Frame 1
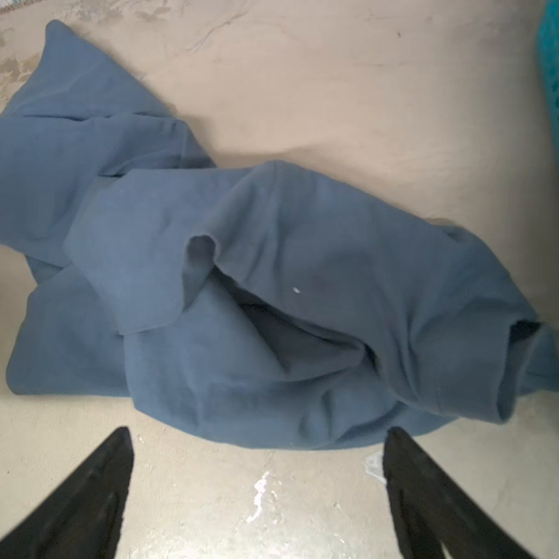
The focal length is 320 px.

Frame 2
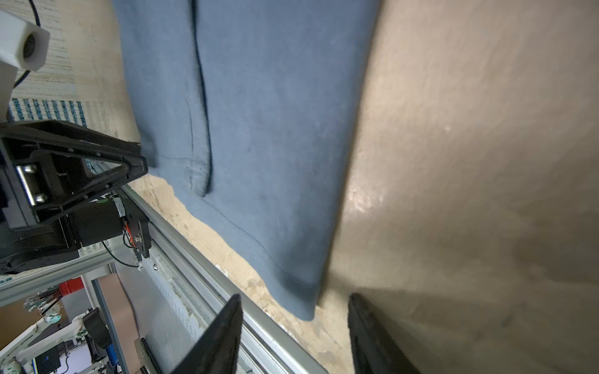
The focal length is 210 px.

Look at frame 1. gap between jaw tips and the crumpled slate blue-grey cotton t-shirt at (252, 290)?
8.6 cm
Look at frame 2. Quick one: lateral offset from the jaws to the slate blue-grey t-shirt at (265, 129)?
left by 1.2 cm
